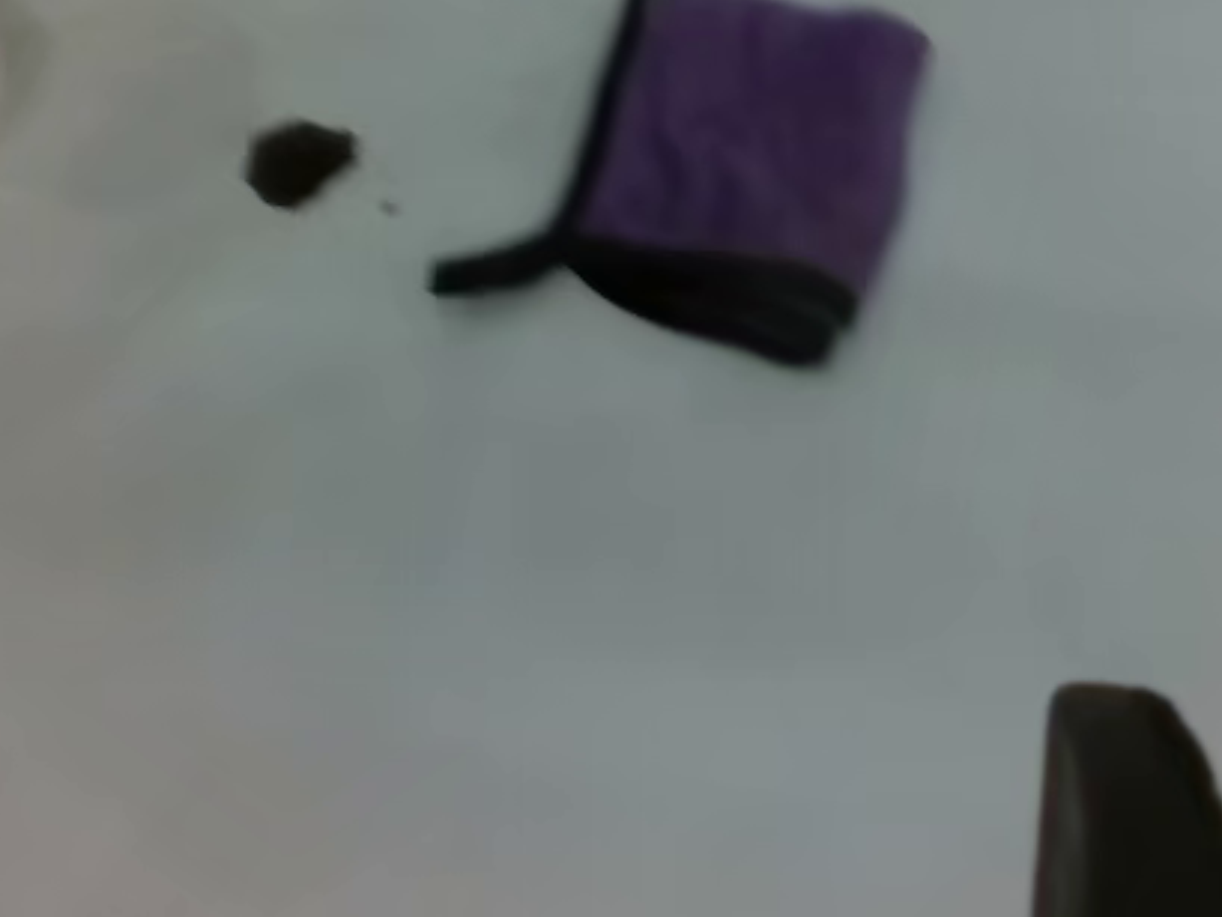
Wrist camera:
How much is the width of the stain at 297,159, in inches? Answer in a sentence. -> In reality, the stain at 297,159 is 1.4 in wide.
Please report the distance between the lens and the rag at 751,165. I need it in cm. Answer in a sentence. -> From where the picture was taken, the rag at 751,165 is about 58.6 cm away.
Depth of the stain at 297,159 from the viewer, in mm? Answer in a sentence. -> The camera is separated from the stain at 297,159 by 622 mm.
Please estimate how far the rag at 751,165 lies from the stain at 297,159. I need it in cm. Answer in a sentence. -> Between the rag at 751,165 and the stain at 297,159, the distance is 15.8 cm.
